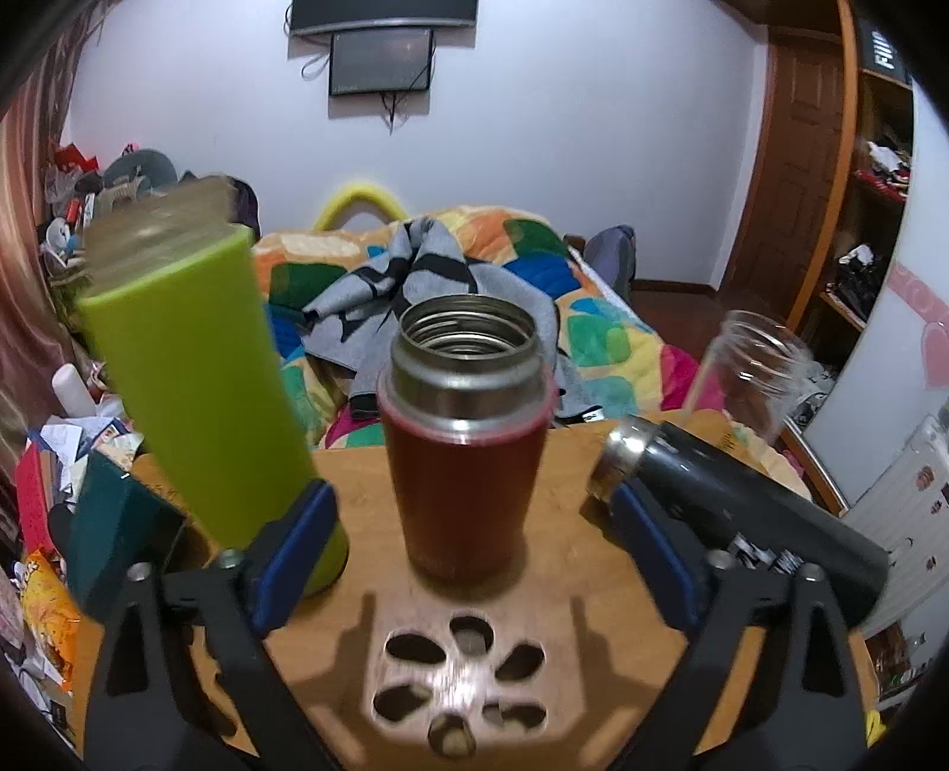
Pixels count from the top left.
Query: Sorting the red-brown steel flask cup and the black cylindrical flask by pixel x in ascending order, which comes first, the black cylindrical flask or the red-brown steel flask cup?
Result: the red-brown steel flask cup
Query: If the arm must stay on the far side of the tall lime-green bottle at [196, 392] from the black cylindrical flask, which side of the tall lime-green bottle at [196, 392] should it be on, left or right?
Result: left
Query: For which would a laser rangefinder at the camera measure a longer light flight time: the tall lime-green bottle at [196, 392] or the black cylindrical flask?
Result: the black cylindrical flask
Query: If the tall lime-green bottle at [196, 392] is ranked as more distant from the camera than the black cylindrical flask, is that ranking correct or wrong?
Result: wrong
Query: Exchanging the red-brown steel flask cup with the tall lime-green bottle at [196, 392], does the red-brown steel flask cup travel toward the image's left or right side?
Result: left
